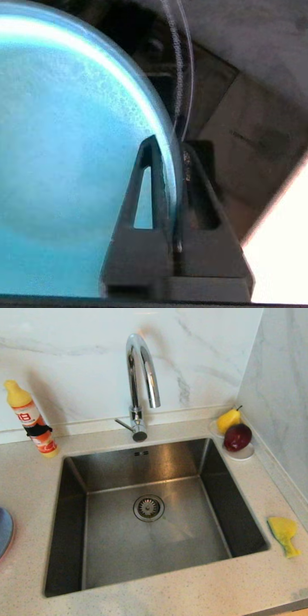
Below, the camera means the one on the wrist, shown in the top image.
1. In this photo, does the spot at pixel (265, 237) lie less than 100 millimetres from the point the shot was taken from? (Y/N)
N
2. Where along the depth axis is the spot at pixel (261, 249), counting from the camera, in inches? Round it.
6
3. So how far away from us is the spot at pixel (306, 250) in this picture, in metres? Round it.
0.16
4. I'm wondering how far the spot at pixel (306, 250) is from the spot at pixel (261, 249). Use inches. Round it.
1
